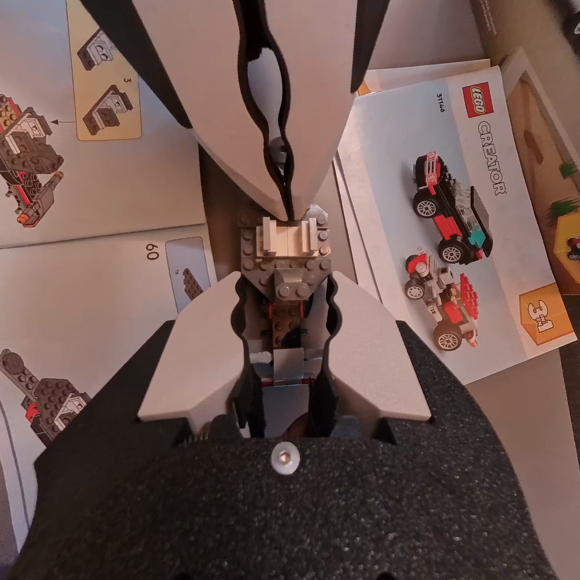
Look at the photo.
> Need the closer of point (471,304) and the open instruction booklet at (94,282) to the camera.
Pretty sure it's the open instruction booklet at (94,282).
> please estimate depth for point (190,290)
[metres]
Point (190,290) sits about 0.14 m away.
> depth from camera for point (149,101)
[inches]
Estimated at 5 in.
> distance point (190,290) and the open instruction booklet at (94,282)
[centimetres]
About 5 cm, straight-line.
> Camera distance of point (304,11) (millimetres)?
I'd say 69 mm.
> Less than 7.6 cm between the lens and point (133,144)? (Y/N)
N
